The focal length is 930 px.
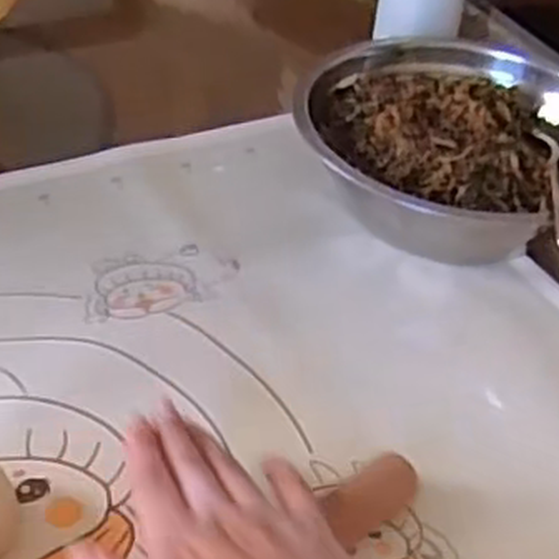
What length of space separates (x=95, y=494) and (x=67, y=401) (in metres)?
0.057

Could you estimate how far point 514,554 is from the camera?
16.25 inches

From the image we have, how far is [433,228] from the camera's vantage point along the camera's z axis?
0.540 metres

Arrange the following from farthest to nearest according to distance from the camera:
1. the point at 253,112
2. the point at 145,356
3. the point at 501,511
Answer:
the point at 253,112 → the point at 145,356 → the point at 501,511

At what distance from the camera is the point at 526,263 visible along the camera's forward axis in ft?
1.865

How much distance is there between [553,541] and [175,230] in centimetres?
28.0

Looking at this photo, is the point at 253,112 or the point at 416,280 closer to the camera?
the point at 416,280

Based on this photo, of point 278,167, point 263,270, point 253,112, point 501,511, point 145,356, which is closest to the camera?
point 501,511

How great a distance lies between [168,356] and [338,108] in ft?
0.669

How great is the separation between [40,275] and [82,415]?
0.111 metres

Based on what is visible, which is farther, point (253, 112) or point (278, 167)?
point (253, 112)

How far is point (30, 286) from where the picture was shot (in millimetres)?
522

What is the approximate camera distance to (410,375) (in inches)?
19.27

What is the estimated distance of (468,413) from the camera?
0.472 m

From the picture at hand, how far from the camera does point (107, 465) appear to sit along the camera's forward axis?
0.433 m

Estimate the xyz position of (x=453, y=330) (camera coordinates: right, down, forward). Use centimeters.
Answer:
(9.6, 2.8, 51.6)

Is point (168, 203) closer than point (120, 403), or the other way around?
point (120, 403)

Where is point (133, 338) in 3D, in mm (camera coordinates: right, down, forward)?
(-78, 31, 492)

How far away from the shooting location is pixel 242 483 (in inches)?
14.83

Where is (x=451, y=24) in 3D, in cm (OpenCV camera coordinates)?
(13.0, -19.3, 72.3)

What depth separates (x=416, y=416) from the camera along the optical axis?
1.540 feet

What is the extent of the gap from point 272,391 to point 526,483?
0.432 ft

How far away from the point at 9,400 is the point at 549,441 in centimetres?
26.8
